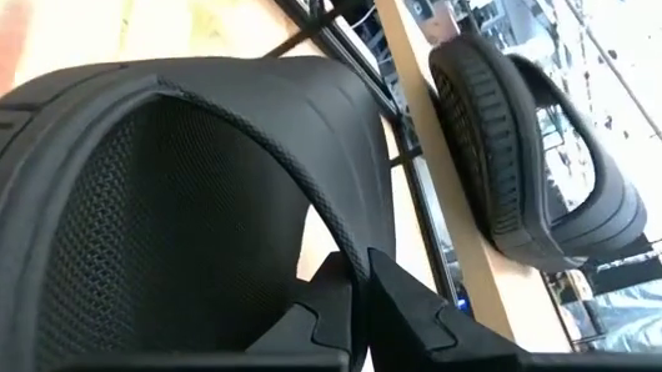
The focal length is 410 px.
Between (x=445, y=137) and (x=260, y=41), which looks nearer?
(x=445, y=137)

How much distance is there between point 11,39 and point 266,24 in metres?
0.284

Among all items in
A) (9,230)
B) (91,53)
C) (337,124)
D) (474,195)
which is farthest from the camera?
(91,53)

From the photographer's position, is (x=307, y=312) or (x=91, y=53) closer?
(x=307, y=312)

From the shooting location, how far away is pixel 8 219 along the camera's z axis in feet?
0.213

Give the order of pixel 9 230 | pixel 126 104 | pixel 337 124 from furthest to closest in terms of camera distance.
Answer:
pixel 337 124 → pixel 126 104 → pixel 9 230

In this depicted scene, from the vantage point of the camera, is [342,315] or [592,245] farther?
[592,245]

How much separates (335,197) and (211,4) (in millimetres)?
317

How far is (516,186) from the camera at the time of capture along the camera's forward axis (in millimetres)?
154

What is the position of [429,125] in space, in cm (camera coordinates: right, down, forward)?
(4.9, -3.0, 20.3)

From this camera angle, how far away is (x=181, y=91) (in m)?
0.084

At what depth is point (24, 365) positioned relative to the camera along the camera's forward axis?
6.4cm

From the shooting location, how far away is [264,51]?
15.72 inches

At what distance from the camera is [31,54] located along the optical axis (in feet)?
0.604

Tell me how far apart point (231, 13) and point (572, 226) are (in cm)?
32.9

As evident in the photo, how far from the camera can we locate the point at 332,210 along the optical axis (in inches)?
3.56

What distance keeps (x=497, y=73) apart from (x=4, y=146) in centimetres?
16.1

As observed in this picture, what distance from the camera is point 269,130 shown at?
86mm

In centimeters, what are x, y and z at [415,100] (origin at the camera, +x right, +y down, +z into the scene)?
(4.4, -4.5, 21.4)

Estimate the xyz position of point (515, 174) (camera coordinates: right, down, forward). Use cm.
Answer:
(6.9, -0.4, 15.4)

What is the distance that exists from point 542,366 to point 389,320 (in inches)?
1.68

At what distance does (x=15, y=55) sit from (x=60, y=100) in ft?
0.447

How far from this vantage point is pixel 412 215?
0.631 meters
